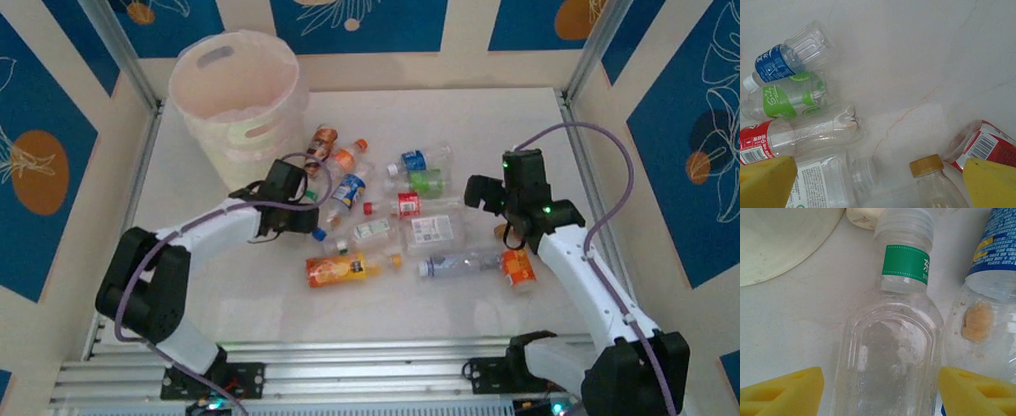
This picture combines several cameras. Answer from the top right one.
Nearer to camera: the spot at pixel <977, 150>, or the spot at pixel <755, 92>?
Answer: spot at pixel <977, 150>
How big is the depth gap between the spot at pixel <941, 98> and the gold-cap bottle @ <926, 165> (inches)? Number only.
Answer: 2.4
Please compare the red-label bottle @ <987, 145> and the spot at pixel <987, 116> and say which is nearer to the camera.
Answer: red-label bottle @ <987, 145>
